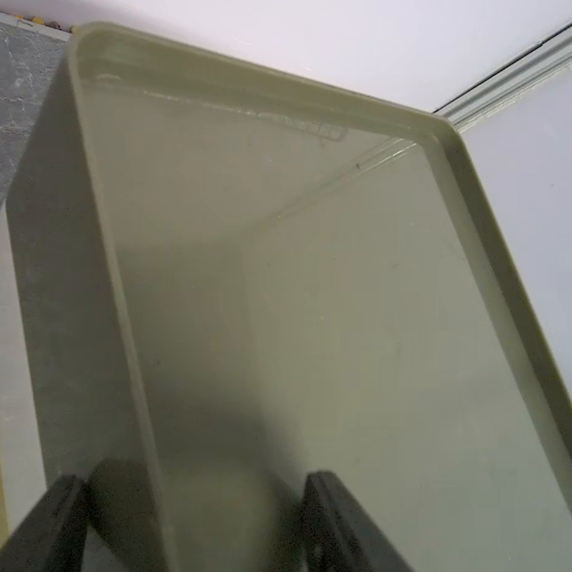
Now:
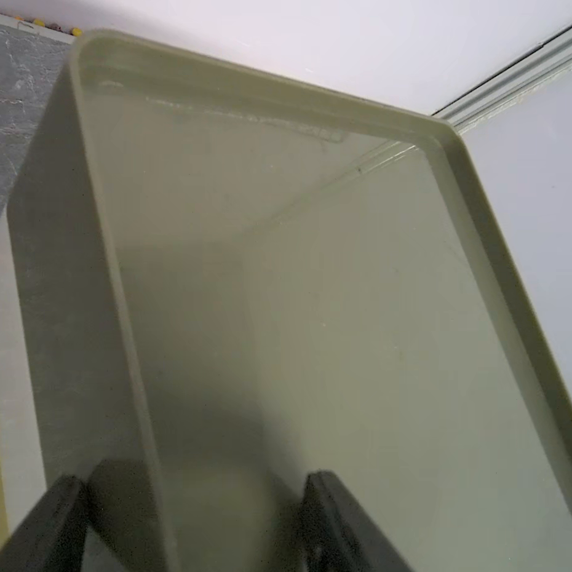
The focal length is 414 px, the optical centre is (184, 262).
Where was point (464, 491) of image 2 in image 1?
[461, 484]
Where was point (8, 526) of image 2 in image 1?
[8, 524]
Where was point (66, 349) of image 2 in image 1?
[65, 340]
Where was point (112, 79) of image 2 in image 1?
[110, 72]
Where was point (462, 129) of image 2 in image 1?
[462, 127]
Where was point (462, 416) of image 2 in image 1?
[460, 410]
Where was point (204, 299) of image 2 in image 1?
[202, 291]
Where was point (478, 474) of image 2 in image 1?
[476, 467]
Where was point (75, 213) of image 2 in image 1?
[74, 205]
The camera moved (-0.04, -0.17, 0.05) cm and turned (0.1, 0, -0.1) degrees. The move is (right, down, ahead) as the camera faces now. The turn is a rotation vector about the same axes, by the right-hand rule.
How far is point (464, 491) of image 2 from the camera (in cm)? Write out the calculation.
Same point in image 1: (461, 484)
Lens distortion: small, but non-square pixels can throw off triangulation
Estimated depth ≈ 13.7 cm
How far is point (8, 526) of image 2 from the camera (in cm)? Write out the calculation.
Same point in image 1: (8, 524)
Lens distortion: small, but non-square pixels can throw off triangulation
Estimated depth ≈ 23.2 cm
